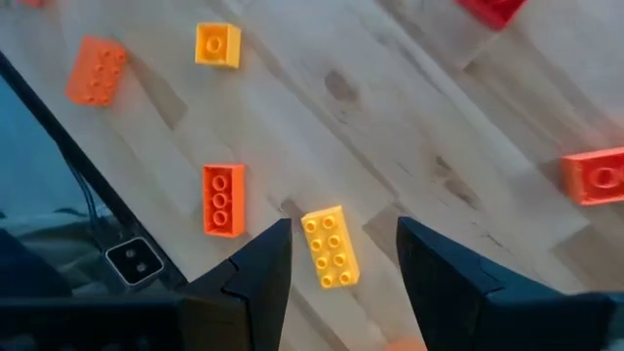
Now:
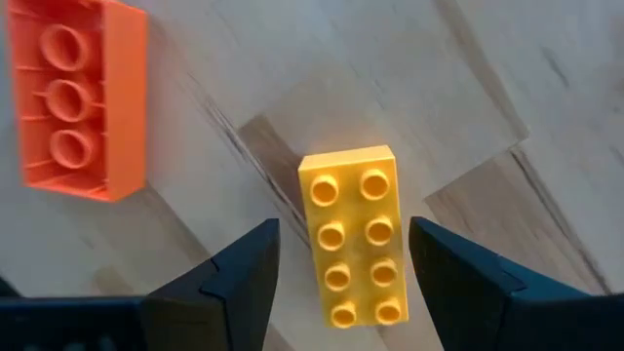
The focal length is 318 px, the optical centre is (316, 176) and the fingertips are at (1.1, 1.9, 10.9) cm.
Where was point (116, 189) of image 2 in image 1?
[235, 232]
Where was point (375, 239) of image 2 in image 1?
[333, 244]
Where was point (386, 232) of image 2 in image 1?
[336, 241]
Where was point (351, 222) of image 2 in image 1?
[323, 238]
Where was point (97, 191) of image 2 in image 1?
[228, 233]
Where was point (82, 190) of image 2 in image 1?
[223, 233]
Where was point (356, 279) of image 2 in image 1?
[329, 263]
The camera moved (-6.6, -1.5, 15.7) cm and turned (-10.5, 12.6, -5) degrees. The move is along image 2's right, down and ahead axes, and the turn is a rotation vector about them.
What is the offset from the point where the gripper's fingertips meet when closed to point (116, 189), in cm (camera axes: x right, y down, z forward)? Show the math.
Match in image 1: (235, 232)
Lens distortion: small
Corrected for the turn = (235, 232) rotated by (10.5, -12.6, 5) degrees = (154, 164)
Parallax in x = 154 − 116 = 38 px
Pixels from centre = 154 − 316 = -162 px
Depth = (focal length × move right − pixels from centre × move ahead) / parallax = (318 × (-6.6) − (-162) × 15.7) / 38 = (-2098.8 − (-2543.4)) / 38 = 444.6 / 38 = 11.7 cm
Right of the camera = (x − centre x) × depth / focal length = (116 − 316) × 11.7 / 318 = -7.4 cm
Down from the camera = (y − centre y) × depth / focal length = (189 − 176) × 11.7 / 318 = 0.5 cm
Offset = (right, down, depth) − fingertips = (-7.4, 0.5, 11.7) − (1.1, 1.9, 10.9) = (-8.5, -1.4, 0.8) cm
Between the fingers? no
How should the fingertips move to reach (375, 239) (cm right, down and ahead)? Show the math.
Match in image 1: (333, 244)
Lens distortion: small
Corrected for the turn = (333, 244) rotated by (10.5, -12.6, 5) degrees = (259, 183)
Parallax in x = 259 − 375 = -116 px
Pixels from centre = 259 − 316 = -57 px
Depth = (focal length × move right − pixels from centre × move ahead) / parallax = (318 × (-6.6) − (-57) × 15.7) / (-116) = (-2098.8 − (-894.9)) / (-116) = -1203.9 / (-116) = 10.4 cm
Right of the camera = (x − centre x) × depth / focal length = (375 − 316) × 10.4 / 318 = 1.9 cm
Down from the camera = (y − centre y) × depth / focal length = (239 − 176) × 10.4 / 318 = 2.1 cm
Offset = (right, down, depth) − fingertips = (1.9, 2.1, 10.4) − (1.1, 1.9, 10.9) = (0.8, 0.2, -0.5) cm
Between the fingers? yes
